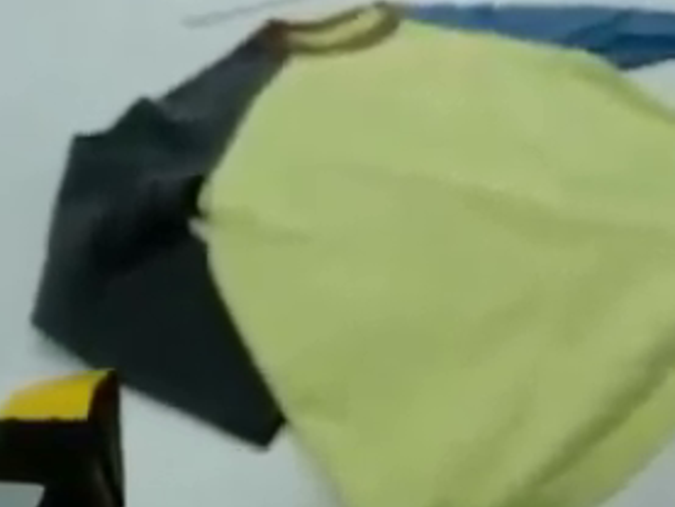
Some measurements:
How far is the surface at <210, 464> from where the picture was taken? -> ~0.210 meters
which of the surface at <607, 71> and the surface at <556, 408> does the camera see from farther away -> the surface at <607, 71>
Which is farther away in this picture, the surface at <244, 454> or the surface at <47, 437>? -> the surface at <244, 454>
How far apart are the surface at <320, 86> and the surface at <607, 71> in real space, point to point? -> ~0.236 meters
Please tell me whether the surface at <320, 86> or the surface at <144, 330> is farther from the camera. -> the surface at <320, 86>
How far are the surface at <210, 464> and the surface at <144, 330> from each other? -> ~0.076 meters
